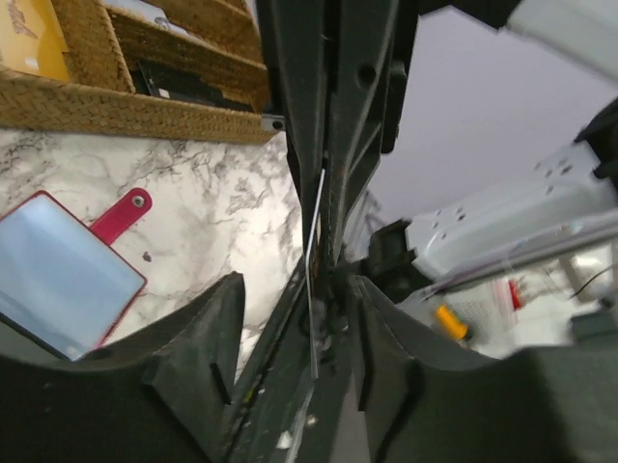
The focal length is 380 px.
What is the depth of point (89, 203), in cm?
30.4
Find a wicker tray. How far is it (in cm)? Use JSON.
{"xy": [99, 101], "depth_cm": 28.6}
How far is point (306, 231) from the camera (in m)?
0.17
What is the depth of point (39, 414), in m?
0.04
